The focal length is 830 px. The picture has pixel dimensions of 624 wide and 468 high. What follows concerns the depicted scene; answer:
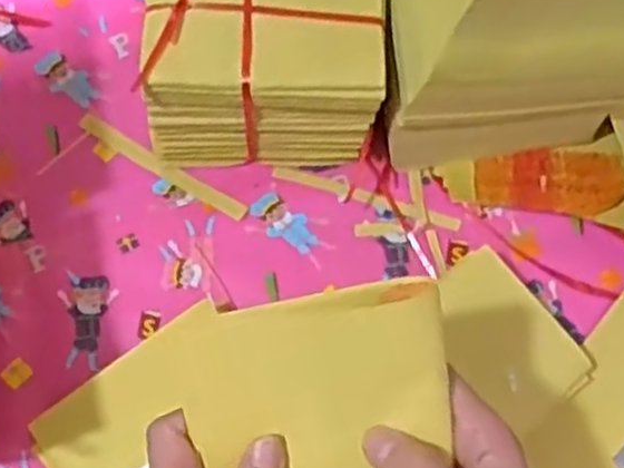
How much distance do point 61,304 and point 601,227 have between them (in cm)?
42.8

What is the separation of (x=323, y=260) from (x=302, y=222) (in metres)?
0.036

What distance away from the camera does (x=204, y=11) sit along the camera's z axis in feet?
1.868

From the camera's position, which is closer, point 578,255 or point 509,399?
point 509,399

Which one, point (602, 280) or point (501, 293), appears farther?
point (602, 280)

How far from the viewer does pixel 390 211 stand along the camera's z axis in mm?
681

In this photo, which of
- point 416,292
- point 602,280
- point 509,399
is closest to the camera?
point 416,292

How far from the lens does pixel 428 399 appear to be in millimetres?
361

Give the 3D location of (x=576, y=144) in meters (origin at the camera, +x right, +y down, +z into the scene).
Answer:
(0.213, -0.070, 0.710)

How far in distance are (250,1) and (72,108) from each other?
7.99 inches

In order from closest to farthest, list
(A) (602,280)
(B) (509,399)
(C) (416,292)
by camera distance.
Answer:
1. (C) (416,292)
2. (B) (509,399)
3. (A) (602,280)

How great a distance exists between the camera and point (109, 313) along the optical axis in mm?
635

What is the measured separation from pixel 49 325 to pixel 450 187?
33.6 centimetres

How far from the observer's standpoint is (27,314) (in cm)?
63.0

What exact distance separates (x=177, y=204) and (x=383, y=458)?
0.371 metres

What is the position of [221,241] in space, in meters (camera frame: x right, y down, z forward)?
(-0.074, 0.007, 0.661)

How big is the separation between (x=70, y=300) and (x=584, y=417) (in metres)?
0.398

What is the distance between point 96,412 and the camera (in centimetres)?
56.6

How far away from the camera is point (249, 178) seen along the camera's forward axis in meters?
0.682

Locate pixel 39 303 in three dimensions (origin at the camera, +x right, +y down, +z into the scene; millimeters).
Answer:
(-214, 55, 634)

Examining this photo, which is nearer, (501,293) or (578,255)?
(501,293)

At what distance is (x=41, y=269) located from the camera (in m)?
0.643

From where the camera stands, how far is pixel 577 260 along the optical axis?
67.9cm
